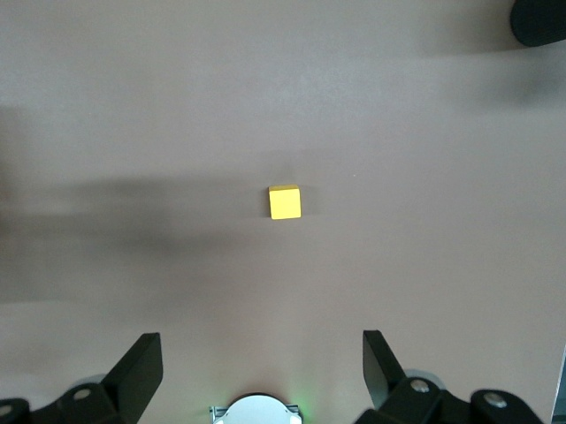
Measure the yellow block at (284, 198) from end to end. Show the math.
Actual size ≈ 5.5 cm
Edges: (283, 186), (286, 218)
Size in pixels = √((286 − 283)² + (218 − 186)²) = 32 px
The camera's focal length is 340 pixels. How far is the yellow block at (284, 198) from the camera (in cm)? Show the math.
Distance = focal length × actual size / size in pixels = 340 × 5.5 / 32 = 58.4 cm
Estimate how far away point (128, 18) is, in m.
0.528
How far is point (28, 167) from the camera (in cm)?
57.7
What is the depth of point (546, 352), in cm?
72.5
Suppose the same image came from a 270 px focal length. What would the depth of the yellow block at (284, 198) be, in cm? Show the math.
Distance = focal length × actual size / size in pixels = 270 × 5.5 / 32 = 46.4 cm
